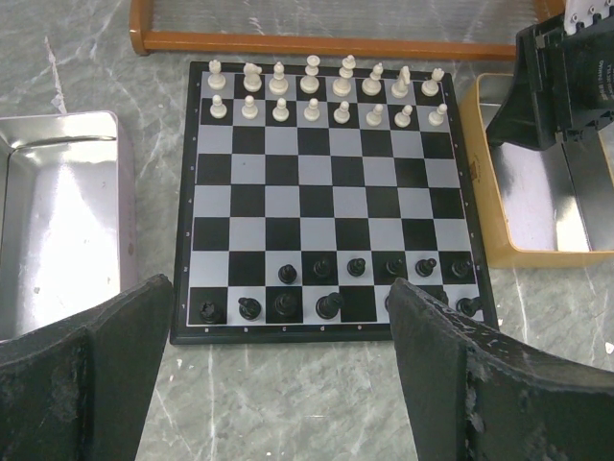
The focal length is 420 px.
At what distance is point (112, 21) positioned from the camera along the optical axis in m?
0.452

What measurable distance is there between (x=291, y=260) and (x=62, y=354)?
11.27 inches

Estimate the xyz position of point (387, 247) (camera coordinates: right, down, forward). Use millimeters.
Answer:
(72, 15, 378)

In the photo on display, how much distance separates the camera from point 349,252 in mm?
372

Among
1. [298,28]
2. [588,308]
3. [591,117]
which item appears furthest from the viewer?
[298,28]

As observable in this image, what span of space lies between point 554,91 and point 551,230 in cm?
14.9

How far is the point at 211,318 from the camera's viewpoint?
1.097ft

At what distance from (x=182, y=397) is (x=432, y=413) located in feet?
0.917

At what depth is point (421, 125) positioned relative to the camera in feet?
1.409

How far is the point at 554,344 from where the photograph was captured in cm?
38.2

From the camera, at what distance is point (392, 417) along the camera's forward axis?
0.344 m

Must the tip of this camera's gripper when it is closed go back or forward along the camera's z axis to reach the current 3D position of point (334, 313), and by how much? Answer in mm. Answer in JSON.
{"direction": "forward", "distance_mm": 194}

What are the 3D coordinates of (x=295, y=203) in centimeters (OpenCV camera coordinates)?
(-1.1, -2.5, 38.3)

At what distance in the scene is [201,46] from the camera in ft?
1.407

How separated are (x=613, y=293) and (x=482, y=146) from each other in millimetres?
193

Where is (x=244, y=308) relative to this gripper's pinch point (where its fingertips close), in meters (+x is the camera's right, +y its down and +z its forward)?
(-0.040, 0.044, 0.180)

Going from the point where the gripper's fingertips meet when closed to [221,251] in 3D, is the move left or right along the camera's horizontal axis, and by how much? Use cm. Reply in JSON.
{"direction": "left", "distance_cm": 6.5}

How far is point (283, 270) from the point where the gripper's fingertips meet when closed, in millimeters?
205

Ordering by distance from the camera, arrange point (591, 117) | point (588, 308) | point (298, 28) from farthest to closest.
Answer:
point (298, 28) > point (588, 308) > point (591, 117)

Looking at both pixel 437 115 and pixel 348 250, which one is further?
pixel 437 115

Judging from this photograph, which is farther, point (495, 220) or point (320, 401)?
point (495, 220)

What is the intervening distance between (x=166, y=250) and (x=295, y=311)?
0.426ft

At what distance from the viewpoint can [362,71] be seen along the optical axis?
1.462 ft

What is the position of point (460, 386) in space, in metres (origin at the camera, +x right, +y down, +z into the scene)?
(0.031, 0.032, 0.084)

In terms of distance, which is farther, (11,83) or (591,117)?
(11,83)

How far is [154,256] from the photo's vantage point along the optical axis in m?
0.367
